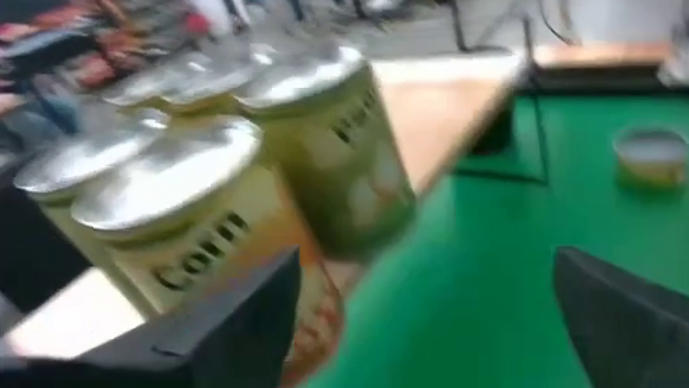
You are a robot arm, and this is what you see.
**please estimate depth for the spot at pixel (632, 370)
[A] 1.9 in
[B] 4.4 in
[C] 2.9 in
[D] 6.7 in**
C

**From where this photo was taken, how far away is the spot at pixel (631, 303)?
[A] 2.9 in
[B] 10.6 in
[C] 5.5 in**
A

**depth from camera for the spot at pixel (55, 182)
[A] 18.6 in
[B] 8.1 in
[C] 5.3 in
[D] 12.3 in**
B

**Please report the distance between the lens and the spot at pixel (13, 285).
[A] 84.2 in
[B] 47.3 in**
A

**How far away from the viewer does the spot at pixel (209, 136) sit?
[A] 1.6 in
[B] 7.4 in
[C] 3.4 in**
B

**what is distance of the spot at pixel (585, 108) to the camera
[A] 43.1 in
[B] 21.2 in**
B

